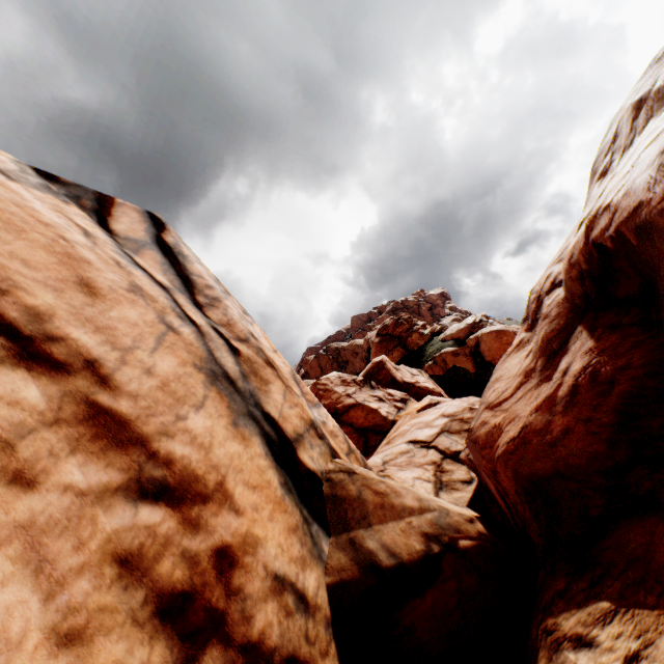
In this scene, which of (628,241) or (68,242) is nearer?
(628,241)

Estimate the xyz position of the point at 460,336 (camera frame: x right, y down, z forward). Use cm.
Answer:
(1919, 70, 4972)

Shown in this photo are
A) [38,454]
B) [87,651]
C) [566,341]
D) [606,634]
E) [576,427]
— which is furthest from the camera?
[566,341]

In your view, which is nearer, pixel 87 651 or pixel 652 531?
pixel 87 651

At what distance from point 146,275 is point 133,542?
5.48 m

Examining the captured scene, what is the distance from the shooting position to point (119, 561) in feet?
11.9

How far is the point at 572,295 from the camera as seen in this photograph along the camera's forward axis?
285 inches

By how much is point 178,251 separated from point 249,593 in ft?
26.7

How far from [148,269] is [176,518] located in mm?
5690

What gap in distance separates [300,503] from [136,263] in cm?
640

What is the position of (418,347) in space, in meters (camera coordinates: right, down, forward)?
(15.84, 2.75, 60.72)

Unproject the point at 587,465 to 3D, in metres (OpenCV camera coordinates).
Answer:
(4.22, 2.20, 5.48)

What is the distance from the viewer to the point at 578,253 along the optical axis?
6648mm

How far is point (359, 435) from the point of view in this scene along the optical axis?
20.8 m

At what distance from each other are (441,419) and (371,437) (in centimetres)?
689

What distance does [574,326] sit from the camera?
712 centimetres

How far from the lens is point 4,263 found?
4.51 m

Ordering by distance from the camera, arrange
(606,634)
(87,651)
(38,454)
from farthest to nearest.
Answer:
(606,634)
(38,454)
(87,651)

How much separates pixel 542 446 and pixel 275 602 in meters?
5.35

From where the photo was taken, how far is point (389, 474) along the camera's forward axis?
1184cm

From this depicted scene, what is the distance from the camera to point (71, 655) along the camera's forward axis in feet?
9.18

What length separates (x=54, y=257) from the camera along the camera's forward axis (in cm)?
525

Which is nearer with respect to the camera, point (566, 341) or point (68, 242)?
point (68, 242)
